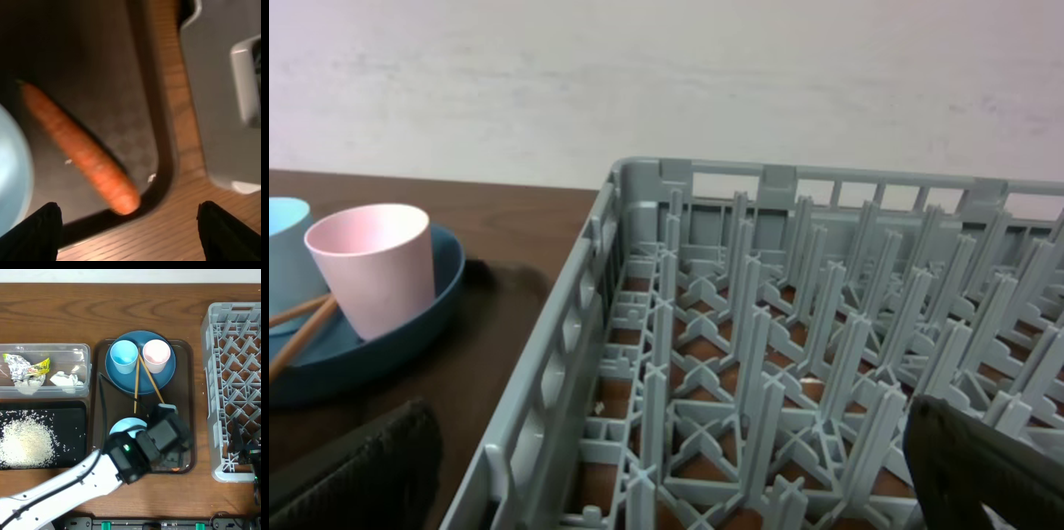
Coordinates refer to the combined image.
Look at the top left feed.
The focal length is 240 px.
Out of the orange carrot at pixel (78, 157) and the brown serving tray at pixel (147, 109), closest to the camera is the orange carrot.
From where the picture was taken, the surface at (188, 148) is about 23.6cm away.
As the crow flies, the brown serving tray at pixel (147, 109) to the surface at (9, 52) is 12.1cm.
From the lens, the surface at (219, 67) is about 19.2cm away.
